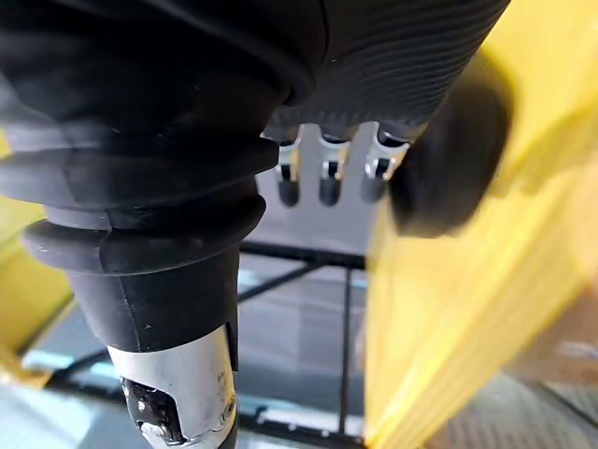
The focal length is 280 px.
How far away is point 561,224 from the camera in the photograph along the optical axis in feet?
0.451

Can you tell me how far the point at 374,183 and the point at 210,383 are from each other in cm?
14.0

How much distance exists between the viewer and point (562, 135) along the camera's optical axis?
5.16 inches

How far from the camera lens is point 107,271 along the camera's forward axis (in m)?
0.060

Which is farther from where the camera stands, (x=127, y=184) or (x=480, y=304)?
(x=480, y=304)

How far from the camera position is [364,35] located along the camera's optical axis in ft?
0.198

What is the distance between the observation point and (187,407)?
84 mm

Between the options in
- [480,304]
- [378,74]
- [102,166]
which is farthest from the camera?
[480,304]

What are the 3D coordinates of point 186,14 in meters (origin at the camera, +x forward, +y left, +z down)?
(0.044, 0.016, -0.035)

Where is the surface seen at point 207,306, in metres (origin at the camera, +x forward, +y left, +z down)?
(0.078, 0.023, 0.019)

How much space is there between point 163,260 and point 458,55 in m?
0.086

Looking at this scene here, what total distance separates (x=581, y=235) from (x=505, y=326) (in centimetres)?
6.6

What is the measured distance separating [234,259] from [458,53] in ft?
0.260

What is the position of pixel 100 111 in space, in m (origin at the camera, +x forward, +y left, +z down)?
(0.045, 0.031, -0.020)

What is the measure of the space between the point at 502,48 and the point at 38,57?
243 mm

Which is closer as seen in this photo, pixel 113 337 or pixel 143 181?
pixel 143 181

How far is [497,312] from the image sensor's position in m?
0.165

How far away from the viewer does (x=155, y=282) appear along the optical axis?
0.068 metres

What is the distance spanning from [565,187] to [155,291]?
0.577 feet

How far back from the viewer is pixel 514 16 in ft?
0.588

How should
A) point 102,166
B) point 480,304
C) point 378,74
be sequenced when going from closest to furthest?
point 102,166 < point 378,74 < point 480,304

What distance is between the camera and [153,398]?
80 mm

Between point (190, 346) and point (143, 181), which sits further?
point (190, 346)
